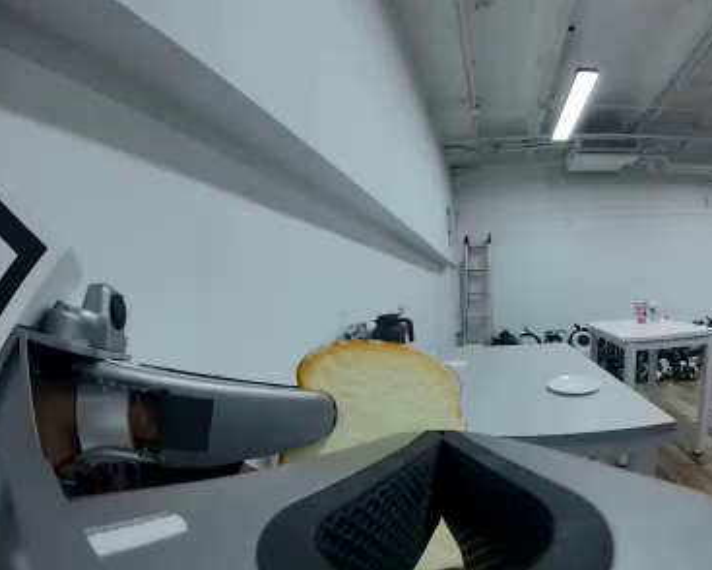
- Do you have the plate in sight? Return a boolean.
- True
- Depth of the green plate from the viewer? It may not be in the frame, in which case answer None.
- None
